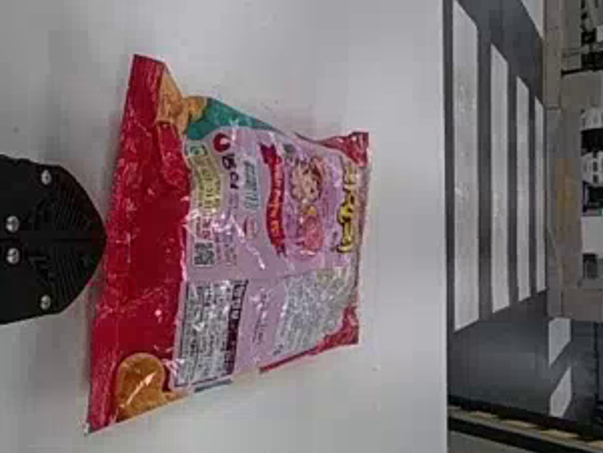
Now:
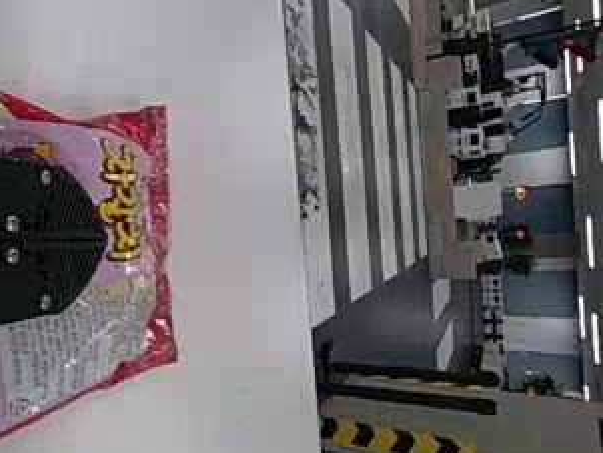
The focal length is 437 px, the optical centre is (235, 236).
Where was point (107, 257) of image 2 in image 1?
[335, 249]
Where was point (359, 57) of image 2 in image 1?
[483, 76]
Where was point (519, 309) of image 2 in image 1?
out of view
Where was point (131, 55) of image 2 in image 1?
[337, 88]
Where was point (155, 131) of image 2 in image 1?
[362, 153]
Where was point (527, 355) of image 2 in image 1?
out of view
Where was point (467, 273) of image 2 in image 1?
[595, 316]
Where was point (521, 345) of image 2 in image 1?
out of view
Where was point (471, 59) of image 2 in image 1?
out of view
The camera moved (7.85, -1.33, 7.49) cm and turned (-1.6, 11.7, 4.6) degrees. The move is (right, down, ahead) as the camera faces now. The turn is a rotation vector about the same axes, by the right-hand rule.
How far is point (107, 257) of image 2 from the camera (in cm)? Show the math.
In image 1: (335, 249)
Lens distortion: small
Without the rotation = (335, 249) rotated by (1.6, -11.7, -4.6) degrees = (244, 232)
Parallax in x = 244 - 107 = 137 px
Pixels from centre = 244 - 235 = 9 px
Depth = (focal length * move right - pixels from centre * move ahead) / parallax = (437 * 7.85 - 9 * 7.49) / 137 = (3430.45 - 67.41) / 137 = 3363.04 / 137 = 24.5 cm
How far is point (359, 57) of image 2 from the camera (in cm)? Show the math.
In image 1: (483, 76)
Lens distortion: small
Without the rotation = (483, 76) rotated by (1.6, -11.7, -4.6) degrees = (365, 62)
Parallax in x = 365 - 359 = 6 px, too small to triangulate
Depth ~ 358.0 cm
